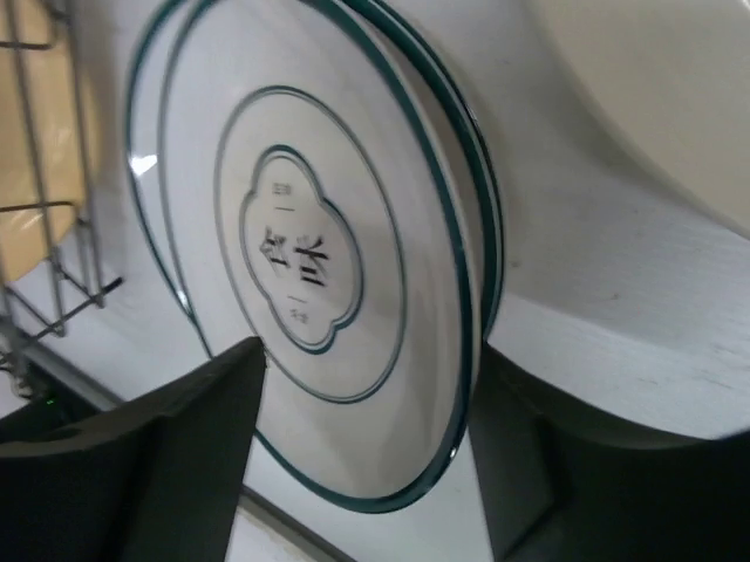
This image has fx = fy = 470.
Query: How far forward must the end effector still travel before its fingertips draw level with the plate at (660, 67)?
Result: About 29 millimeters
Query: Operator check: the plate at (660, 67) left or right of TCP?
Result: Right
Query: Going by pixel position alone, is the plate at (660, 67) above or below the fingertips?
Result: Above
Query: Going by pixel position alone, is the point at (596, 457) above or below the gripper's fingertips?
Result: Below
